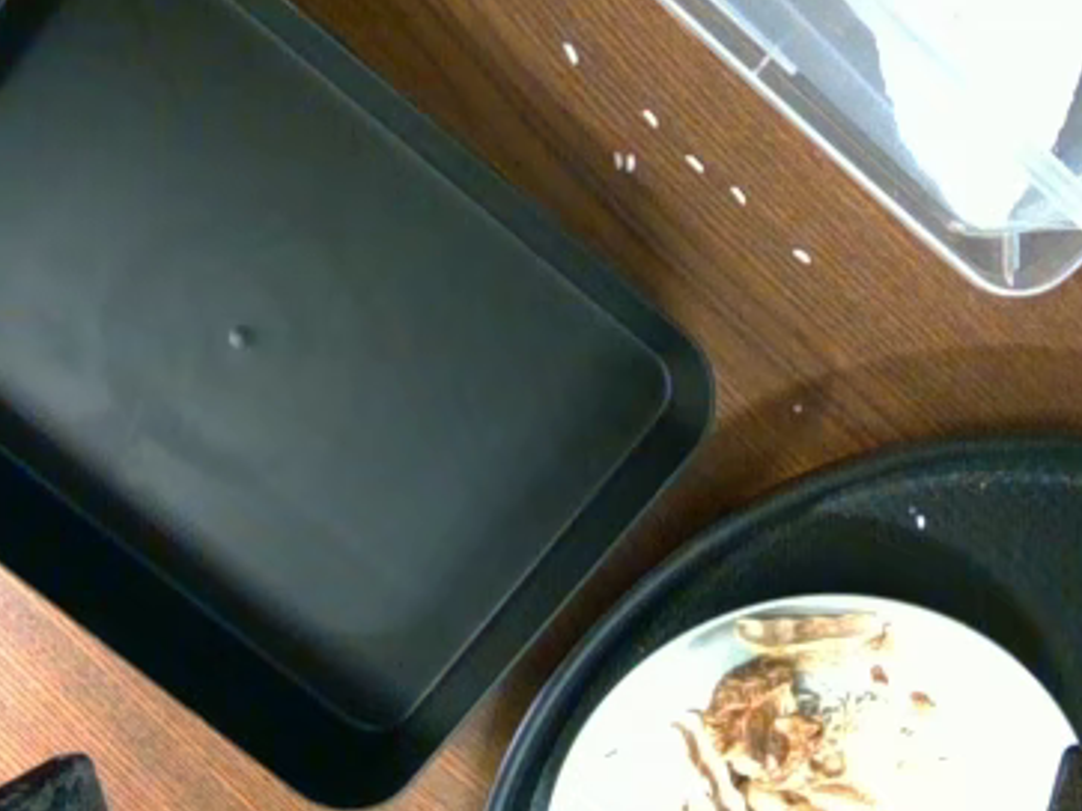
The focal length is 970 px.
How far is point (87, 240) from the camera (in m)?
0.321
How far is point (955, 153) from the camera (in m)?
0.303
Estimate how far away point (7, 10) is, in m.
0.311
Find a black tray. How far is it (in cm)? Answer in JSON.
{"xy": [96, 248], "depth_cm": 32.2}
